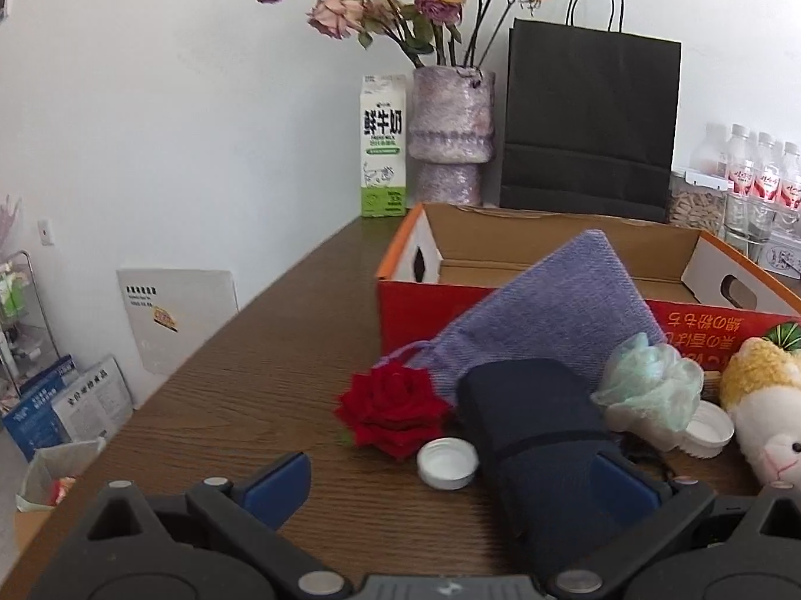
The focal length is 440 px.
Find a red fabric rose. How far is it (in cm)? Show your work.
Pixel: (391, 408)
Endpoints: (369, 373), (417, 451)
Span in pixels = √((417 - 369)² + (451 - 373)²) = 92 px
True span ≈ 4.9 cm
Depth = focal length · true span / span in pixels = 440 · 4.9 / 92 = 23.4 cm
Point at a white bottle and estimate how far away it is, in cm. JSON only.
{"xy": [790, 173], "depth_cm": 57.7}
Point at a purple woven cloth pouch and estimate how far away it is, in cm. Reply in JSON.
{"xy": [577, 304], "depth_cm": 24.1}
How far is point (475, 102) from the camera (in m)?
0.57
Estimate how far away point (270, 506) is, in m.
0.11
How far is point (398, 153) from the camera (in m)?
0.64
